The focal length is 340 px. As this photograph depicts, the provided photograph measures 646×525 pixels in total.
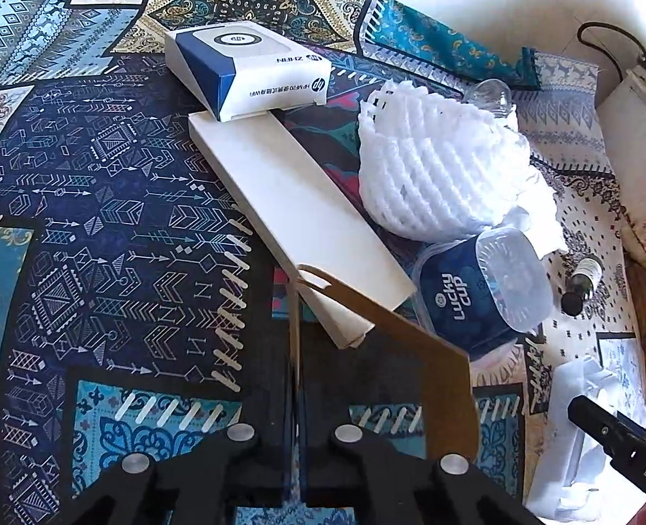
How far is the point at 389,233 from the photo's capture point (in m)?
0.19

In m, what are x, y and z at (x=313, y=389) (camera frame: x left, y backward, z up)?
(0.002, -0.095, -0.037)

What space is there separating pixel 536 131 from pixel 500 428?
0.35 m

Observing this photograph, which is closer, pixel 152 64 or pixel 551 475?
pixel 551 475

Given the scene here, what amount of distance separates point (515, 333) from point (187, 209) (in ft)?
0.57

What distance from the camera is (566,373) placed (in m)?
0.19

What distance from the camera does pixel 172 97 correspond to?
7.93 inches

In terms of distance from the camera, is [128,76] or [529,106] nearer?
[128,76]

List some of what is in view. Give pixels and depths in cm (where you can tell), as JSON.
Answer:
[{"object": "white foam net", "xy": [439, 164]}, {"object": "patterned tablecloth", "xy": [19, 256], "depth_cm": 12.6}, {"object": "long white board", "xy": [295, 201], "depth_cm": 16.7}, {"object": "blue Lucky Cup tub", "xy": [482, 290], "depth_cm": 14.1}]

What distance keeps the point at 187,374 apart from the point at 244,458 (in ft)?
0.25

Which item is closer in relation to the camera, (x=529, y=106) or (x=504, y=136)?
(x=504, y=136)

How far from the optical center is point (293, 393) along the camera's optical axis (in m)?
0.10

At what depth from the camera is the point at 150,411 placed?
121mm

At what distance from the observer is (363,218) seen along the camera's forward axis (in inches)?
7.64

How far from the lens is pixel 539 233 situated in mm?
208

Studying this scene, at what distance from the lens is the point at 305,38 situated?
0.931 feet

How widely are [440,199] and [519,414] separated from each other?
14.5 cm

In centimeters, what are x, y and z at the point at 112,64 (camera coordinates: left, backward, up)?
(16.8, -20.4, 16.8)
